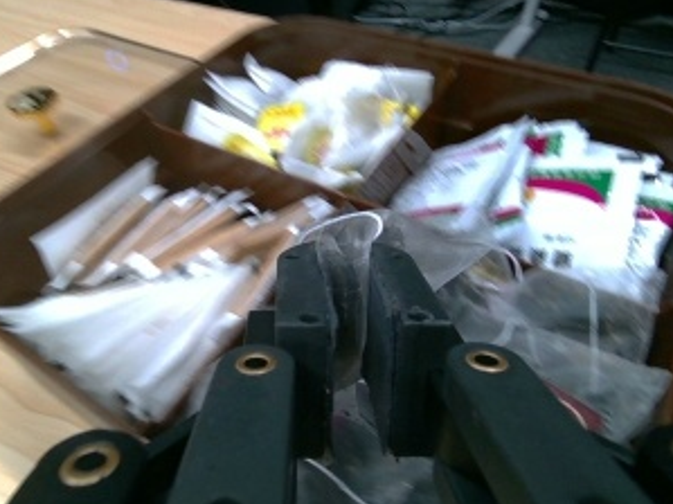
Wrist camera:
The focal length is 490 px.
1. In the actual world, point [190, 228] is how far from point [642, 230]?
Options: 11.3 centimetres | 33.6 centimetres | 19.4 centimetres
19.4 centimetres
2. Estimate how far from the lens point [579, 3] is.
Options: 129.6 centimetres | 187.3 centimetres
187.3 centimetres
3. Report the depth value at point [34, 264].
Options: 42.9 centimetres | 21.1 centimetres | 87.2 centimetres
21.1 centimetres
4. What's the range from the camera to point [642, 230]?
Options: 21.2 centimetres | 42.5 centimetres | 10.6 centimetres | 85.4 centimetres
21.2 centimetres
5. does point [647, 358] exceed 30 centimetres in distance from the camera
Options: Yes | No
No
